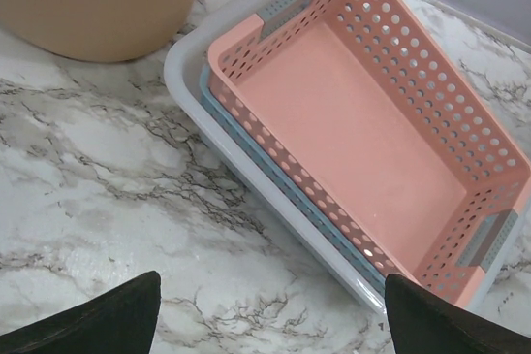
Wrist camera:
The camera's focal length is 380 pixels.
How far must I push the gripper forward so the fingertips line up with the blue basket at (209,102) (m)?
Answer:
0.194 meters
What lateral offset do the fingertips have to make up to be aligned with the blue basket (m)?
Answer:
Left 0.057 meters
